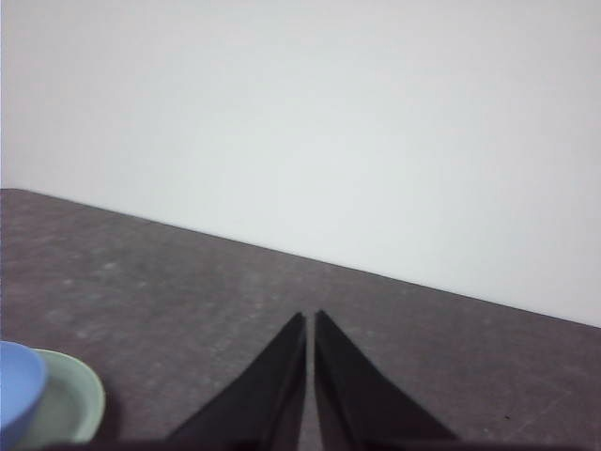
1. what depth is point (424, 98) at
roughly 663 mm
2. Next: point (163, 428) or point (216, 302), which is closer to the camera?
point (163, 428)
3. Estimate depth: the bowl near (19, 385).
roughly 395 mm
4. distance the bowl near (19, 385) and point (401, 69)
roughly 627 mm
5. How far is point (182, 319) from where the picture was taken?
roughly 575 mm
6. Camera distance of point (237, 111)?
roughly 749 mm
